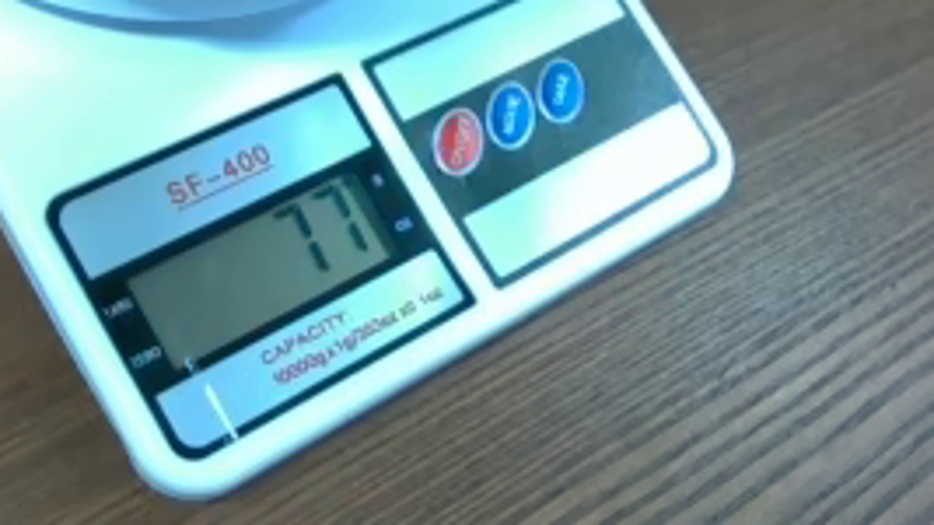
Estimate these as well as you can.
Does moving the display to the image centre require increasing its x-coordinate?

Yes.

If air were blown at the display from the photo's middle outward, which way would the display be pushed, left or right?

Left.

